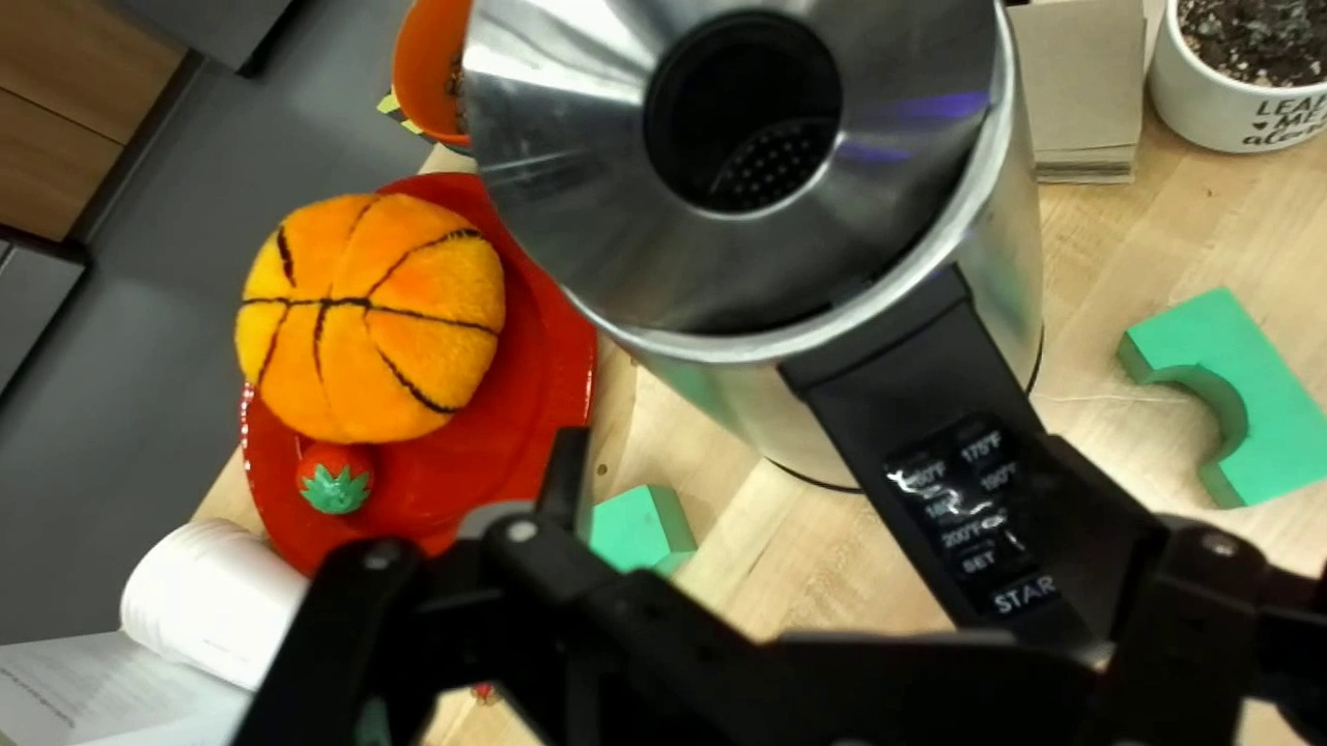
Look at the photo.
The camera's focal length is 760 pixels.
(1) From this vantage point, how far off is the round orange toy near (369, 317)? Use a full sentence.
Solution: Seen from the camera, the round orange toy near (369, 317) lies at a depth of 37.2cm.
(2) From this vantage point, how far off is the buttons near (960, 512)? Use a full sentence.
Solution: Seen from the camera, the buttons near (960, 512) lies at a depth of 15.5cm.
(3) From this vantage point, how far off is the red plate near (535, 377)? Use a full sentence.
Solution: Seen from the camera, the red plate near (535, 377) lies at a depth of 42.7cm.
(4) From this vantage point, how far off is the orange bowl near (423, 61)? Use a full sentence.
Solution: Seen from the camera, the orange bowl near (423, 61) lies at a depth of 45.0cm.
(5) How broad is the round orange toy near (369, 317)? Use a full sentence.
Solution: The round orange toy near (369, 317) is roughly 13.6cm across.
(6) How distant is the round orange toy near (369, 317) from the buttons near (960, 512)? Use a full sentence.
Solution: The buttons near (960, 512) and the round orange toy near (369, 317) are 30.3cm apart.
